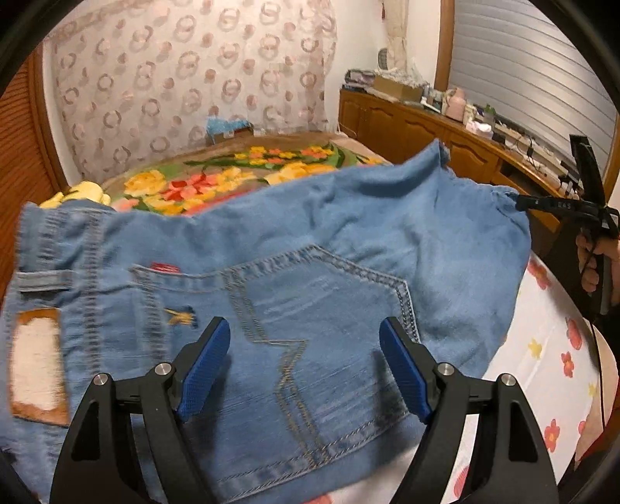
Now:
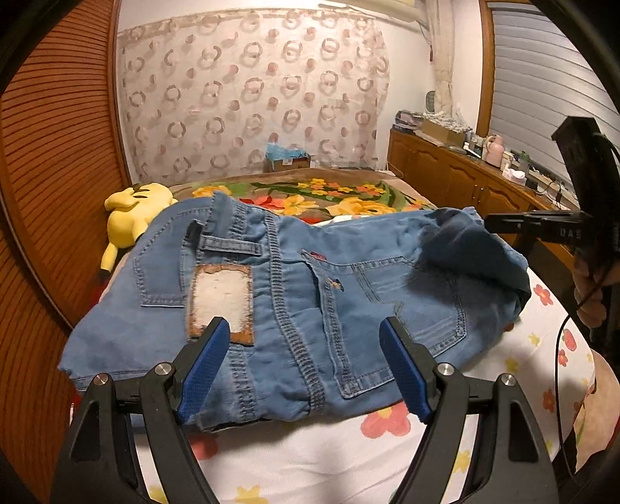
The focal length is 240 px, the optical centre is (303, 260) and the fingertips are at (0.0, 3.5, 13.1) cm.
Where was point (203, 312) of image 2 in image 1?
[18, 383]
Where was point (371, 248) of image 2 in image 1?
[261, 237]
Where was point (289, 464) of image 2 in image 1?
out of view
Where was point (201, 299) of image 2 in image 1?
[18, 364]
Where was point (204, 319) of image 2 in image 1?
[18, 393]
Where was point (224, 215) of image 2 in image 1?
[33, 237]
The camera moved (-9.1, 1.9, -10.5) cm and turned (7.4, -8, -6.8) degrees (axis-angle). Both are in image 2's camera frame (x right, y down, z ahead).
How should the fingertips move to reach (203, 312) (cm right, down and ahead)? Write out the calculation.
In image 1: (18, 383)
Lens distortion: too large to triangulate
Estimated depth ≈ 16.6 cm
Right of the camera ≈ -7.5 cm
Down from the camera ≈ 3.9 cm
Offset = (right, down, depth) - fingertips = (-7.5, 3.9, 16.6) - (0.0, 3.5, 13.1) = (-7.5, 0.4, 3.5) cm
Between the fingers? no
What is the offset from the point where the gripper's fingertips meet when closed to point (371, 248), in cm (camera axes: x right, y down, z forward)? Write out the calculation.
In image 1: (261, 237)
Lens distortion: small
Without the rotation = (261, 237) rotated by (-7.4, 8, 6.8) degrees = (296, 265)
Disparity in x = 296 - 371 = -75 px
Pixels from centre = 296 - 303 = -7 px
Depth = (focal length × move right - pixels from centre × move ahead) / disparity = (240 × (-9.1) - (-7) × (-10.5)) / (-75) = (-2184 - 73.5) / (-75) = -2257.5 / (-75) = 30.1 cm
Right of the camera ≈ 8.8 cm
Down from the camera ≈ -1.6 cm
Offset = (right, down, depth) - fingertips = (8.8, -1.6, 30.1) - (0.0, 3.5, 13.1) = (8.8, -5.1, 17.0) cm
Between the fingers? no
